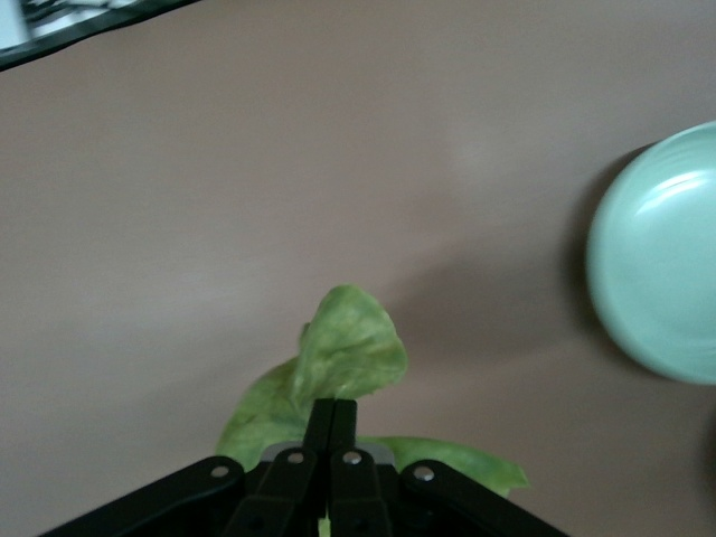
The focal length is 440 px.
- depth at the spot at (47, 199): 37 cm
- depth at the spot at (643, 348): 34 cm
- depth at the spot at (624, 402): 36 cm
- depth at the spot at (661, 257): 34 cm
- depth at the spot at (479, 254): 36 cm
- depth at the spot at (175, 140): 36 cm
